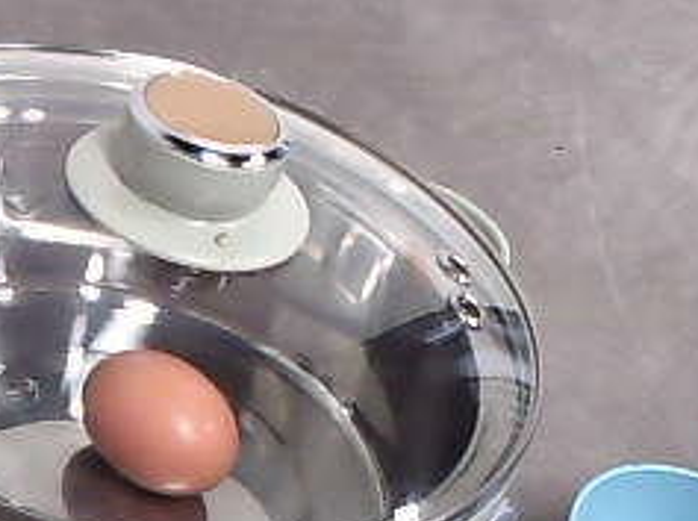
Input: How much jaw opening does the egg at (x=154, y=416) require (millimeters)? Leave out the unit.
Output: 50
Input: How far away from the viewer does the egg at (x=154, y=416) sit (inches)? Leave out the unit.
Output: 17.2
